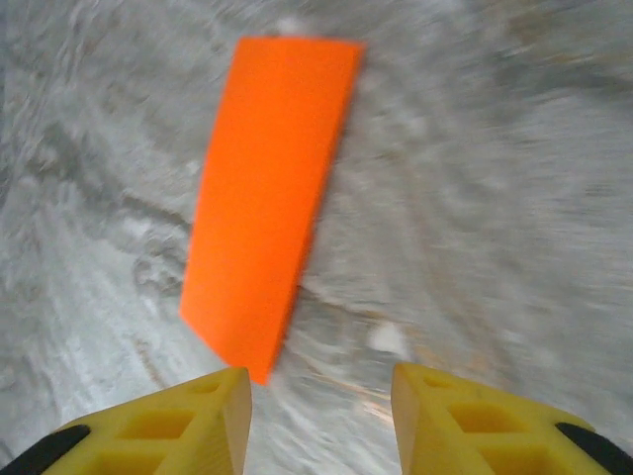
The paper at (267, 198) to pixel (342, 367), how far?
4.2 in
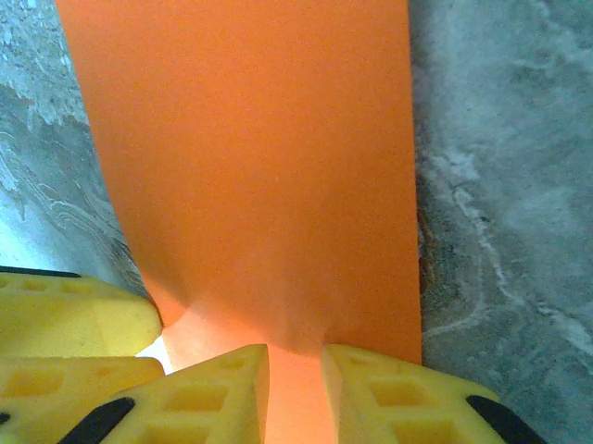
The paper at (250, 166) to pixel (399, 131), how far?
1.4 in
